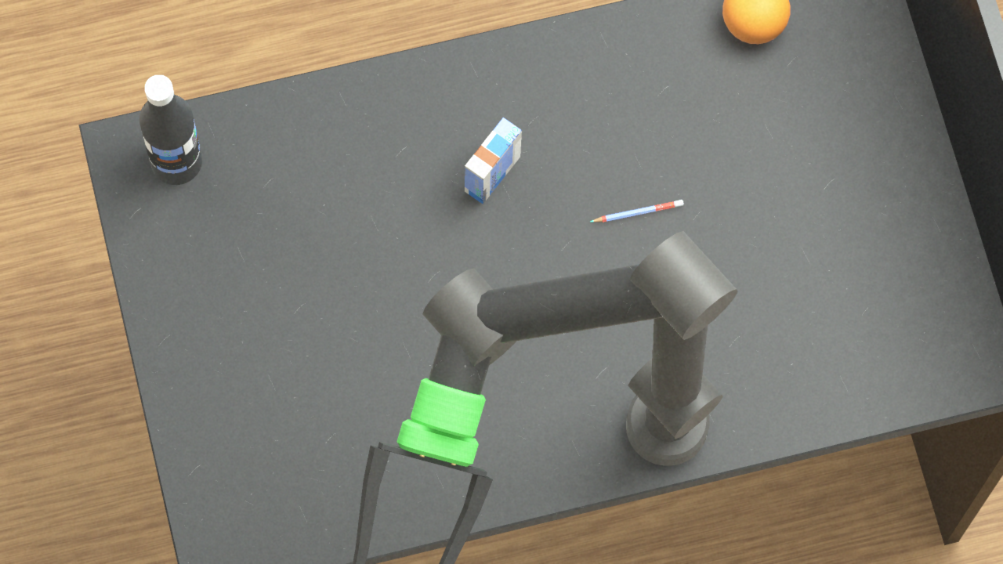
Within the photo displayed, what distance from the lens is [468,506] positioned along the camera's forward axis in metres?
3.147

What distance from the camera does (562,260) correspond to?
3615 mm

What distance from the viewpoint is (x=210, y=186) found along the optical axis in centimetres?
363.7

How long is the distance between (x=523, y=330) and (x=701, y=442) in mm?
501

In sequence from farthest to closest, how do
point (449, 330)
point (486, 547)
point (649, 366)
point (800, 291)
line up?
point (486, 547)
point (800, 291)
point (649, 366)
point (449, 330)

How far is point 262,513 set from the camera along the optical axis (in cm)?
351.7

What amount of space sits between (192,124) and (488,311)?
1.897 ft

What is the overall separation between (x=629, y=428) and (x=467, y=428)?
1.459ft

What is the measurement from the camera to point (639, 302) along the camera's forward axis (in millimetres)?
3000

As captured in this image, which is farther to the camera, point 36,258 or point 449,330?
point 36,258

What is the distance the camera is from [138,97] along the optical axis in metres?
4.406

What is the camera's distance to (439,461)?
3133 mm

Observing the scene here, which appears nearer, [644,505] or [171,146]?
[171,146]

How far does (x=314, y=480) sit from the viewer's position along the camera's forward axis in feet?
11.582

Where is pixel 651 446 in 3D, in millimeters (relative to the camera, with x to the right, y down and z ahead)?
(168, 184, 3512)

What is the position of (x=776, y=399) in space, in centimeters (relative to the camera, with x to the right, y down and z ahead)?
(31.3, 13.4, 356.7)

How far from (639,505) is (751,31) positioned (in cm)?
84.0

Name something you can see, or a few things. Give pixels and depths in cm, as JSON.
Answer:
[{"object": "pencil", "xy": [639, 211], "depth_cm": 362.8}]
